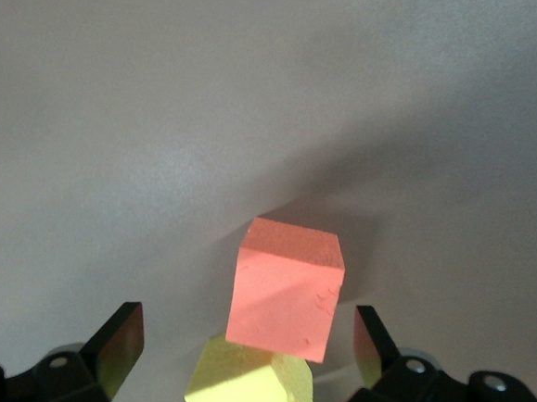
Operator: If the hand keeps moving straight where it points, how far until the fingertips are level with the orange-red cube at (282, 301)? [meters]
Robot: ~0.040 m
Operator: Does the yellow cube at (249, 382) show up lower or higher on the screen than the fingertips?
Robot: Lower
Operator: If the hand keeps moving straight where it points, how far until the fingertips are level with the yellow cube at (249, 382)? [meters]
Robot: ~0.050 m
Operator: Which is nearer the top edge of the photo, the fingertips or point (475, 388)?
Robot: The fingertips
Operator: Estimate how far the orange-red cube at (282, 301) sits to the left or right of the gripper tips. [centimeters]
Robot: Right: 1.6 cm
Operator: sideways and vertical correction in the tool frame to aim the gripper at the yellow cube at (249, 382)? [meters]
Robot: Left: 0.004 m, down: 0.061 m
